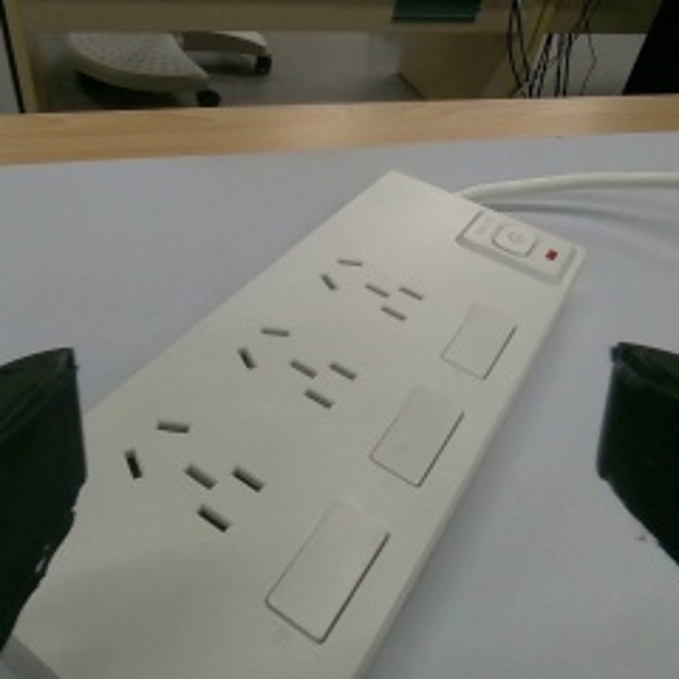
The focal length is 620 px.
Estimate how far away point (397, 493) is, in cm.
14.5
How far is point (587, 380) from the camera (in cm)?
21.5
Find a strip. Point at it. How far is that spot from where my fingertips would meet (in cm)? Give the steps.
Where the fingertips would meet: pixel (327, 380), depth ~ 11.4 cm
Strip: pixel (338, 411), depth ~ 16.1 cm
Forward = object depth - fingertip depth = 16.1 - 11.4 = 4.7 cm
Right of the fingertips ~ 0.7 cm
Down from the fingertips ~ 1.1 cm
Distance = sqrt(forward**2 + right**2 + down**2) = sqrt(4.7**2 + 0.7**2 + 1.1**2) = 4.9 cm
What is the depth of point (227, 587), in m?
0.125
